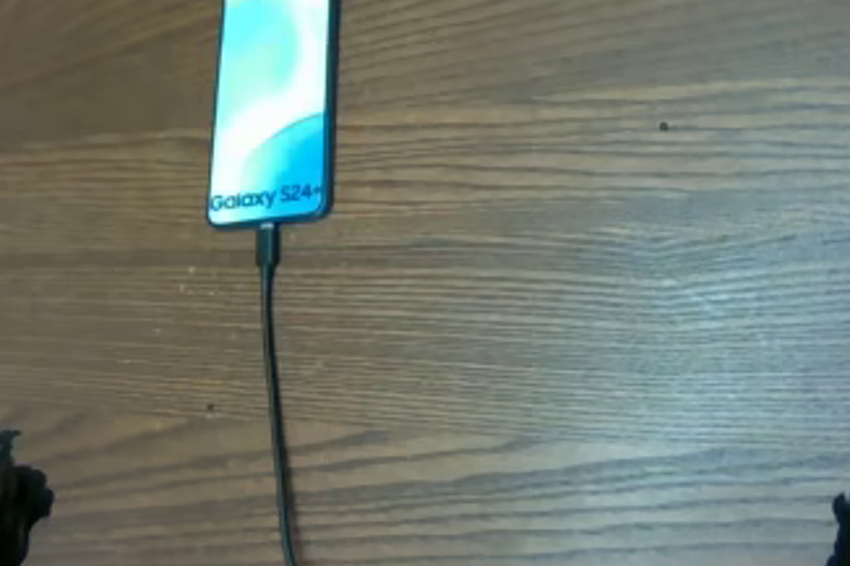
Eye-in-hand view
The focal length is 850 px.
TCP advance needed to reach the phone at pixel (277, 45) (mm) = 396
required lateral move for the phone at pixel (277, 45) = left
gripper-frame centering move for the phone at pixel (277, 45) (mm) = left: 95, down: 61
